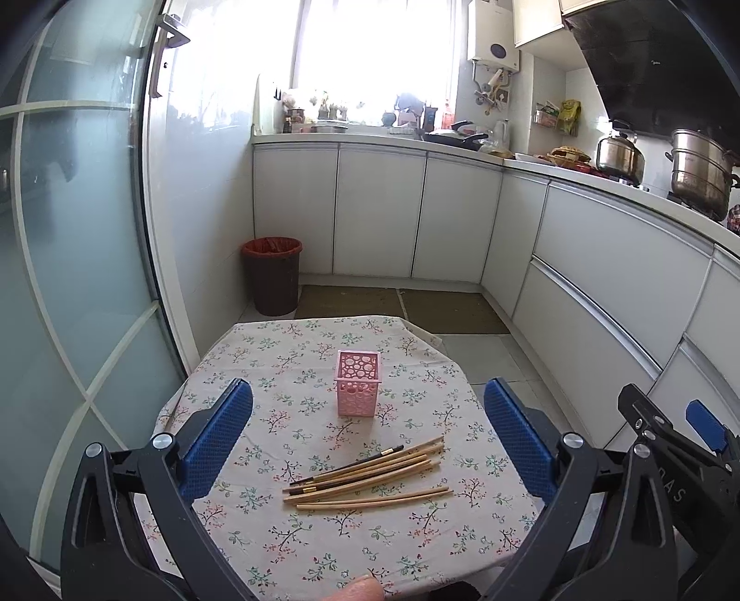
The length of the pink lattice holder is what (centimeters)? 12.1 cm
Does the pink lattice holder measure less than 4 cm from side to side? no
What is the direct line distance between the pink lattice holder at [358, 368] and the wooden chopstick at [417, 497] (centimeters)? 25.3 cm
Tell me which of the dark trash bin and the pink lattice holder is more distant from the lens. the dark trash bin
